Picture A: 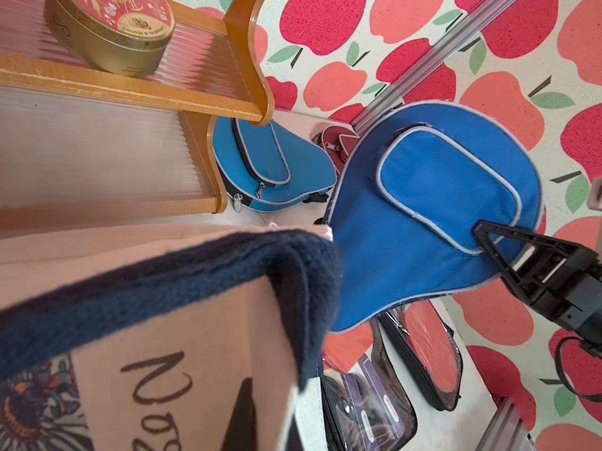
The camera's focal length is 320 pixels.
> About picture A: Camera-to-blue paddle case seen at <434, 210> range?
35.4 cm
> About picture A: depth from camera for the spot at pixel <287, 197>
52.0 cm
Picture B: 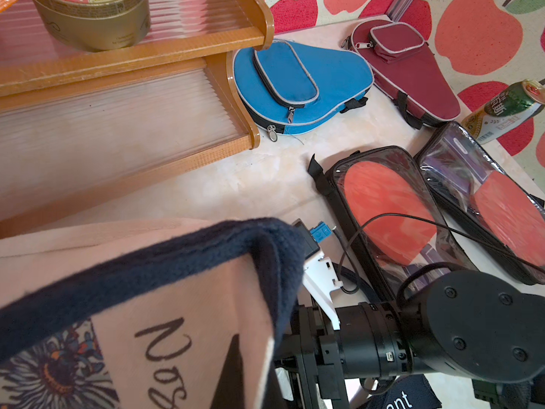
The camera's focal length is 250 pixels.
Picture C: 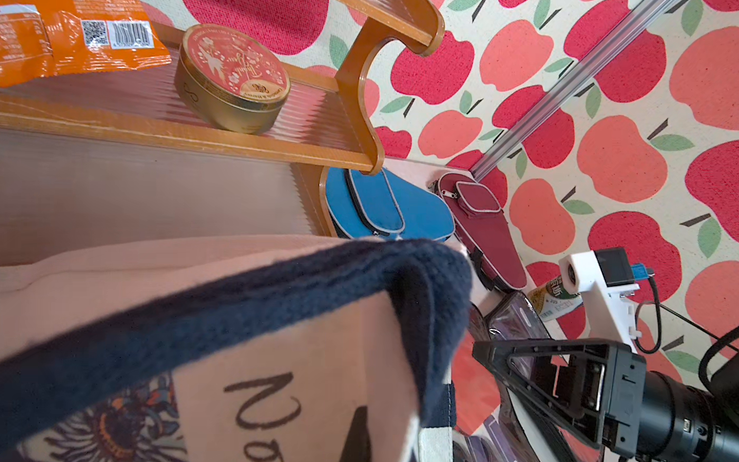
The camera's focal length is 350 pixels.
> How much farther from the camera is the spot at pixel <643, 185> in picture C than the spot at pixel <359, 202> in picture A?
36.0 cm
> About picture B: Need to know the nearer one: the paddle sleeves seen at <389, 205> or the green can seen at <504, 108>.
The paddle sleeves
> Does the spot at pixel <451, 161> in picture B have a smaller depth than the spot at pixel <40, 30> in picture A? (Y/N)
N
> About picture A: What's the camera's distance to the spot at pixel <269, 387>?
8.3 cm
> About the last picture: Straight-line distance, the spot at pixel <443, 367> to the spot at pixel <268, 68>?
33.2 cm
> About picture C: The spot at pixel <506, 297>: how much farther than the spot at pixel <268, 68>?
30.9 cm
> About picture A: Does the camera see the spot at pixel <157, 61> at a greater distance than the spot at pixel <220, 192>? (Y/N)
N
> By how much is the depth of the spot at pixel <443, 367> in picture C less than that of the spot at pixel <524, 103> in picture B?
39.6 cm
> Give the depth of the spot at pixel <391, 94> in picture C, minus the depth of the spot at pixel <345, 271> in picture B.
28.4 cm
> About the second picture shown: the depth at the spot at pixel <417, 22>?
71.5 cm
